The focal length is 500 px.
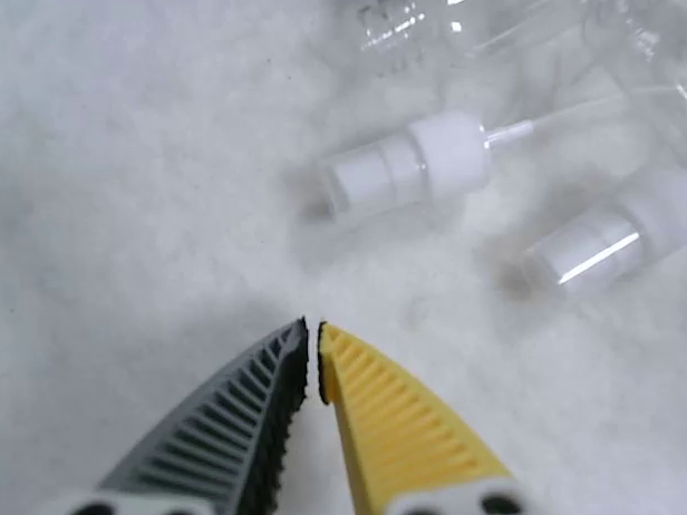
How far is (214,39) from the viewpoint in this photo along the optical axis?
16.8cm

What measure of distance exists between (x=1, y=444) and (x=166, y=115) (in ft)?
0.371

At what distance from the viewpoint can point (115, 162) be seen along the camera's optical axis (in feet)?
0.537

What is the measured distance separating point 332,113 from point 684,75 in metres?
0.106

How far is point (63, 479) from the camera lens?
14.8 centimetres

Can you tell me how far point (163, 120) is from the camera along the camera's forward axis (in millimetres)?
165

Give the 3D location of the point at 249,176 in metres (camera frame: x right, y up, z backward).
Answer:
(-0.030, 0.026, -0.159)

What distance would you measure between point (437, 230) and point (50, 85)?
13.8 centimetres

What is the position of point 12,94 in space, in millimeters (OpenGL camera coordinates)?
(-113, 56, -171)

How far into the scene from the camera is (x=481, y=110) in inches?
6.15

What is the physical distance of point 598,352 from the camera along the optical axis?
0.465ft

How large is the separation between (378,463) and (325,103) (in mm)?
113

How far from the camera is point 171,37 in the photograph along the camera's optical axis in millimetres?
170

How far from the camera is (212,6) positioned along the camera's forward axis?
171mm

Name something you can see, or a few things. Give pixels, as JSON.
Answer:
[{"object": "clear bottle", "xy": [431, 20]}]
